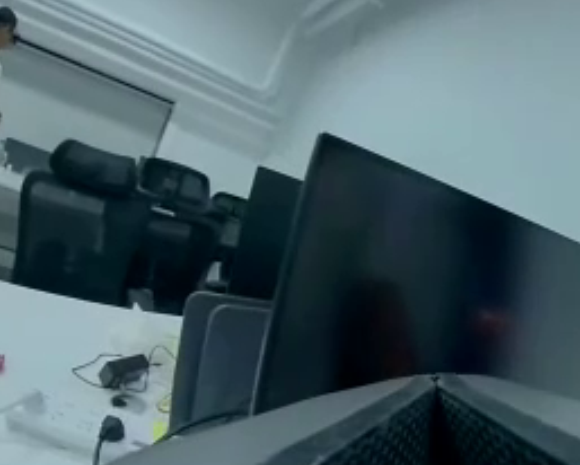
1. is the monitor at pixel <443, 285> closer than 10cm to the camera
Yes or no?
No
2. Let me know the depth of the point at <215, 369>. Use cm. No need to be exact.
50cm
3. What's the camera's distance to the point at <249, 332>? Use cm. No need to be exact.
51cm
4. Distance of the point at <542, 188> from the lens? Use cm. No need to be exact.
103cm
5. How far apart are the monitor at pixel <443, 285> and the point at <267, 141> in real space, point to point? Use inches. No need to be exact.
140in
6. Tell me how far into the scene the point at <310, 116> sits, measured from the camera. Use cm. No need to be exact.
321cm
